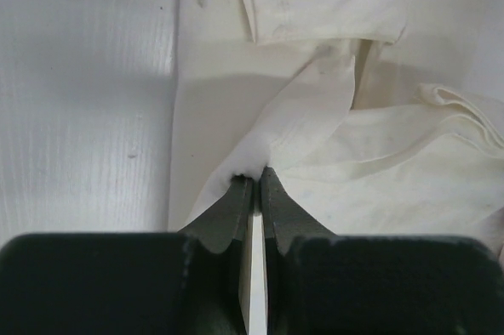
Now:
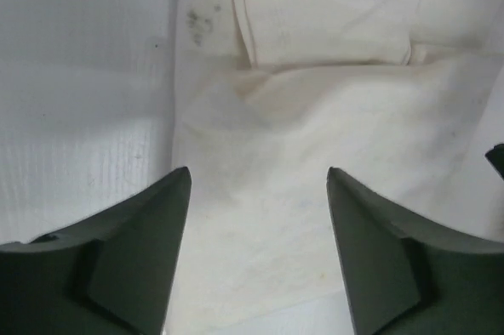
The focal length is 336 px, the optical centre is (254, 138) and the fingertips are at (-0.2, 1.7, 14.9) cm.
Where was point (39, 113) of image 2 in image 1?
[48, 66]
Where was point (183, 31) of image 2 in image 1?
out of view
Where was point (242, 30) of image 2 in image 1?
out of view
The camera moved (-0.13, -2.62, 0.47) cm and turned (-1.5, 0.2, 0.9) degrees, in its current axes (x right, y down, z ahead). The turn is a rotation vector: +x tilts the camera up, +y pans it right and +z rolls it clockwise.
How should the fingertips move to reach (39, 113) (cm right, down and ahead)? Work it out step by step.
In image 1: (48, 66)
Lens distortion: small
With the camera's turn undone = (48, 66) rotated by (1.5, -0.2, -0.9) degrees = (44, 60)
Parallax in y = 60 - 113 = -53 px
Pixels from centre = 60 - 138 = -78 px
Depth = (focal length * move down - pixels from centre * move ahead) / parallax = (336 * (-2.62) - (-78) * 0.47) / (-53) = (-880.32 - (-36.66)) / (-53) = -843.66 / (-53) = 15.9 cm
Right of the camera = (x - centre x) * depth / focal length = (39 - 254) * 15.9 / 336 = -10.2 cm
Down from the camera = (y - centre y) * depth / focal length = (113 - 138) * 15.9 / 336 = -1.2 cm
Offset = (right, down, depth) - fingertips = (-10.2, -1.2, 15.9) - (-0.2, 1.7, 14.9) = (-10.0, -2.9, 1.0) cm
Would the fingertips close on that exact spot? no
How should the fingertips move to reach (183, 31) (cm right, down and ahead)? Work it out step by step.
In image 1: out of view, so can't triangulate
Estimated depth ≈ 16.5 cm
Right of the camera = (x - centre x) * depth / focal length = (183 - 254) * 16.5 / 336 = -3.5 cm
Down from the camera = (y - centre y) * depth / focal length = (31 - 138) * 16.5 / 336 = -5.3 cm
Offset = (right, down, depth) - fingertips = (-3.5, -5.3, 16.5) - (-0.2, 1.7, 14.9) = (-3.3, -7.0, 1.6) cm
Would the fingertips close on that exact spot? no
